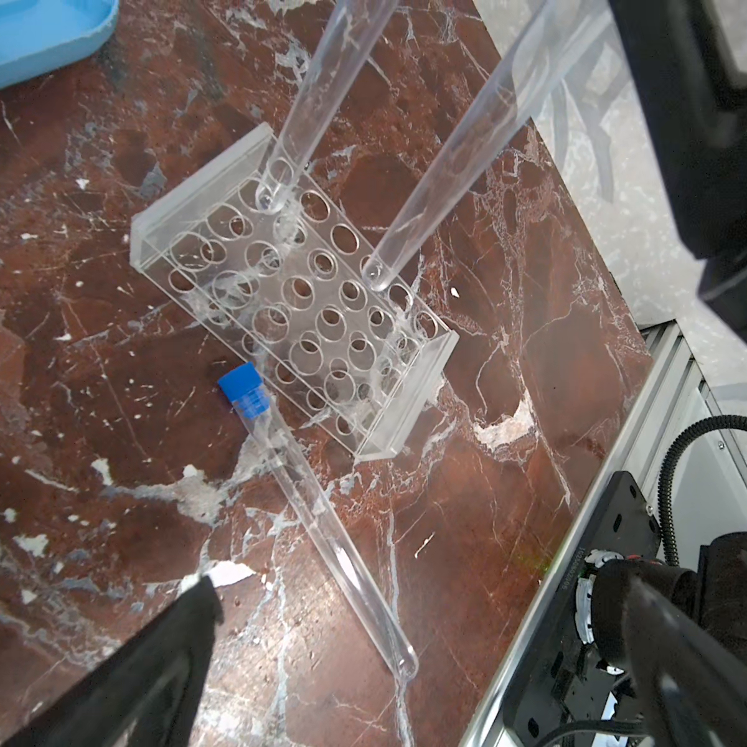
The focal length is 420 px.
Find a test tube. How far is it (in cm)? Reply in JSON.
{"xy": [244, 387], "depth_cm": 18.1}
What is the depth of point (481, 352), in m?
0.288
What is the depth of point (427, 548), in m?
0.233
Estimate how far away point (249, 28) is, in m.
0.231
